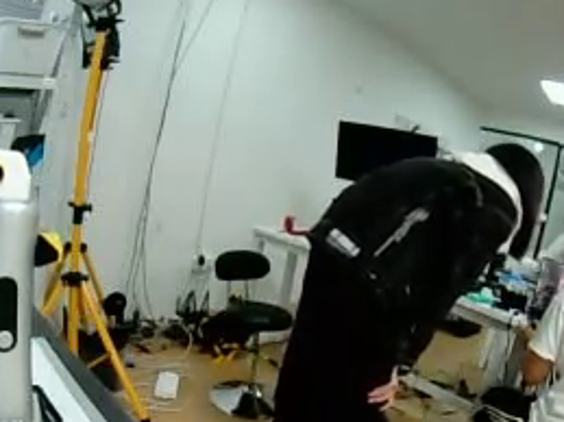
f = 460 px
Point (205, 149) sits 304.6 centimetres from the camera.
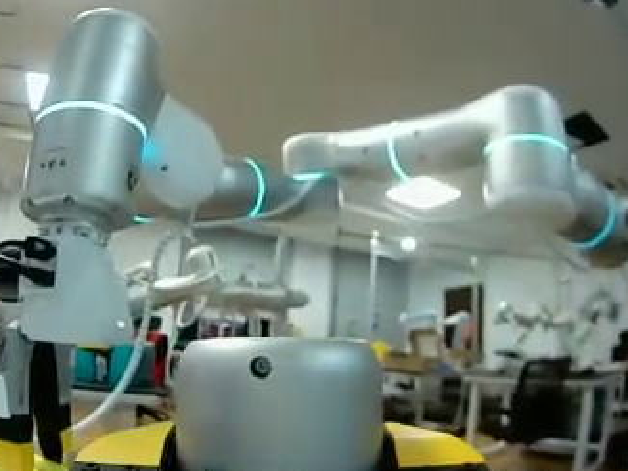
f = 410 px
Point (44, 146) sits 24.7 centimetres from the camera.
